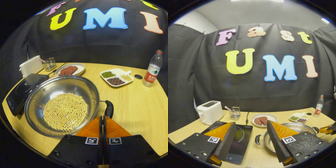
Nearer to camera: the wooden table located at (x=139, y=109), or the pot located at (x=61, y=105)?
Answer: the wooden table
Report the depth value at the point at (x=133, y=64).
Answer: 19.3 inches
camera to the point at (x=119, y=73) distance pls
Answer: 16.4 inches
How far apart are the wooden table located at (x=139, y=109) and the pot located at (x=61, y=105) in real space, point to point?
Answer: 11.9 inches
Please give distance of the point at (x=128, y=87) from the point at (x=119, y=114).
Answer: 6.7 inches
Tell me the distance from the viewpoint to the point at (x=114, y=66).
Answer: 21.2 inches
